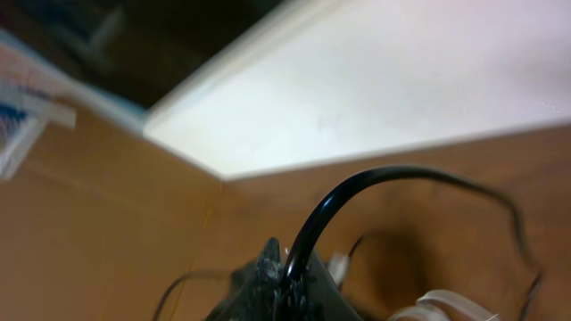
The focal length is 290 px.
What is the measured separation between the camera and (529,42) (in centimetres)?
34.9

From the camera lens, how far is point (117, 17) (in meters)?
0.682

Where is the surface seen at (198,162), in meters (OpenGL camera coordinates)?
(-0.312, -0.013, -1.074)

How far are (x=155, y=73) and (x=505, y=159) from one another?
2.713 feet

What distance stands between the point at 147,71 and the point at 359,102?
2.000ft

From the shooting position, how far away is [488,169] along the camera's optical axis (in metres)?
0.483

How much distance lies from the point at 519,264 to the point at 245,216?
2.274ft

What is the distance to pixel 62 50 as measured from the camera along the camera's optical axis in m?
0.846

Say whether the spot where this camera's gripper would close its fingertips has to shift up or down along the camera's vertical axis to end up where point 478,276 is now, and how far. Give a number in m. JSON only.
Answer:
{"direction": "down", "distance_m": 0.139}

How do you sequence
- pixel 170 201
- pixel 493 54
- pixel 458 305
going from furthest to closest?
pixel 170 201 → pixel 458 305 → pixel 493 54

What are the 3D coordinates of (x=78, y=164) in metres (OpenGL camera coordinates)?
(-0.613, -0.016, -0.863)

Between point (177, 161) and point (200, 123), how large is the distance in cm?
32.7

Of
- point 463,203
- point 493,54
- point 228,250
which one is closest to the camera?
point 493,54

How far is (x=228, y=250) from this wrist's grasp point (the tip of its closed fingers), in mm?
867

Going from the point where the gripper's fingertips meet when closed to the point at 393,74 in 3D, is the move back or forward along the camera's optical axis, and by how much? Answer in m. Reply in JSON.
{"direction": "forward", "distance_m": 0.355}

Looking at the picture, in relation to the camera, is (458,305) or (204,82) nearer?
(458,305)

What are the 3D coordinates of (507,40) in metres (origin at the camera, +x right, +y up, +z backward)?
(0.277, 0.147, -0.354)

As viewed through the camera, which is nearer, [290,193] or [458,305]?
[458,305]

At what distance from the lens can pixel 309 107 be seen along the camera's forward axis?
58.5 cm

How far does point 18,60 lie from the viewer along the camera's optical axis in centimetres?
81.4

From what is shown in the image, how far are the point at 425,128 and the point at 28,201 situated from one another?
3.285 feet

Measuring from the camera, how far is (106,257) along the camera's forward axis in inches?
34.40

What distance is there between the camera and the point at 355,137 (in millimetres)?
632

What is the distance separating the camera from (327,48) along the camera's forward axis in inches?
17.43

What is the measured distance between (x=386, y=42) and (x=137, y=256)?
3.078 ft

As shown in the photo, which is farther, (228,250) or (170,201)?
(170,201)

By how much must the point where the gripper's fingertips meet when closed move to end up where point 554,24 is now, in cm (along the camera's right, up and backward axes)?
(30.7, 18.7, -23.0)
